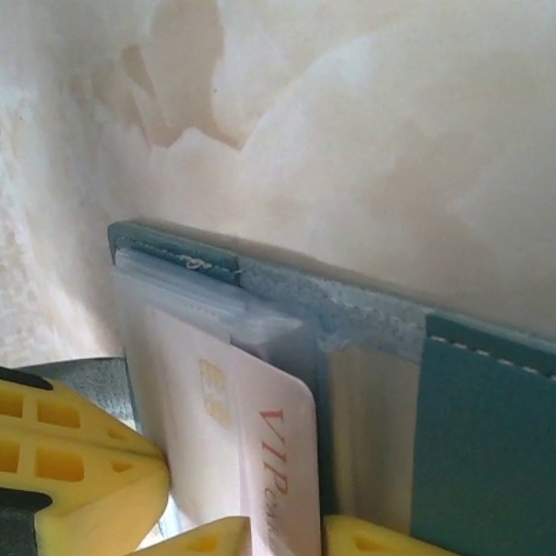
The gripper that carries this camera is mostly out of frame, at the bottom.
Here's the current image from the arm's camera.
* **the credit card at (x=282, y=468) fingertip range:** 15 mm
